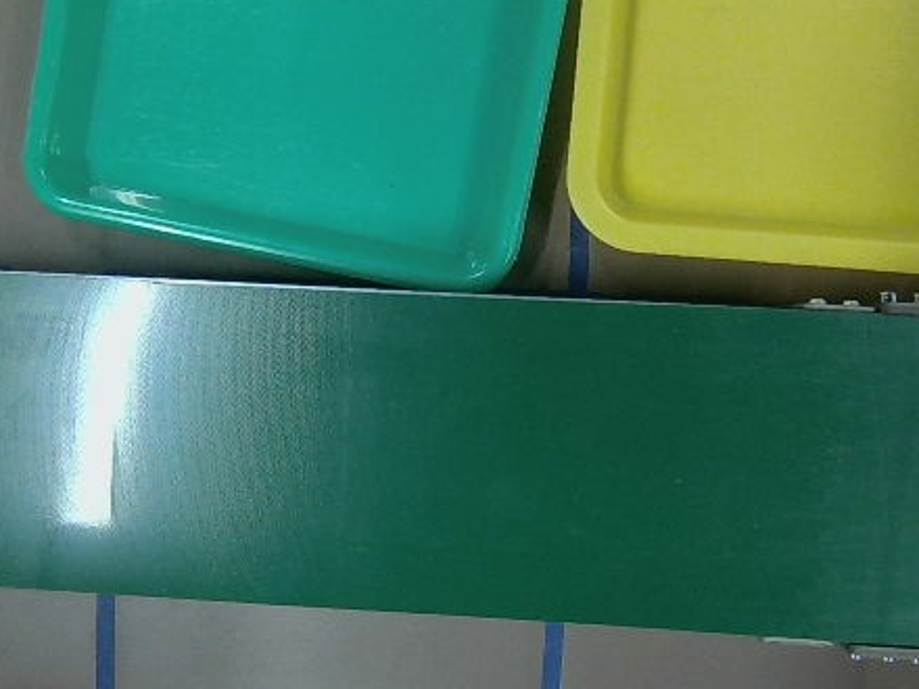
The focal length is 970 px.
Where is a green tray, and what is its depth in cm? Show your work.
Pixel: (308, 92)
Edge pixels: (45, 28), (543, 111)
Apparent span = √((543 − 45)² + (111 − 28)²) = 505 px
Real span ≈ 25.3 cm
Distance from the camera = focal length × real span ÷ apparent span = 970 × 25.3 ÷ 505 = 48.6 cm
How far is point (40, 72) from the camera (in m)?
0.49
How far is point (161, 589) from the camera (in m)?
0.46
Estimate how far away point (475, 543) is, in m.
0.45
